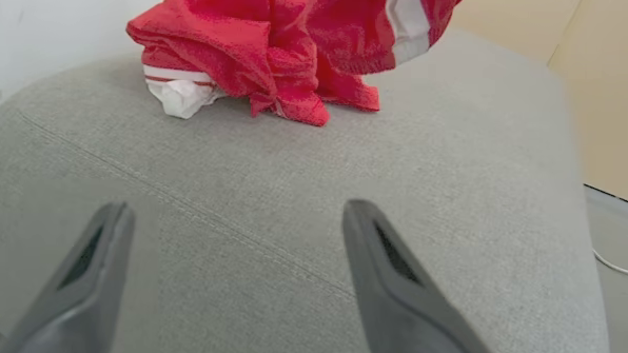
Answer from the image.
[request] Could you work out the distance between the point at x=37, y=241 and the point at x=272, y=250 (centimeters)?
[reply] around 21 centimeters
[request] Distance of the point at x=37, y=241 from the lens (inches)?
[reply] around 16 inches
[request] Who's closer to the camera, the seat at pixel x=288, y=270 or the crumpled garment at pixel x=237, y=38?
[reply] the seat
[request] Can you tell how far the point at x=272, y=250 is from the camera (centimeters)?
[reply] around 36 centimeters
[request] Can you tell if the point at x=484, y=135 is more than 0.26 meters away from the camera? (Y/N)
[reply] Y
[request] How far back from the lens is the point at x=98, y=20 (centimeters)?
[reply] around 67 centimeters
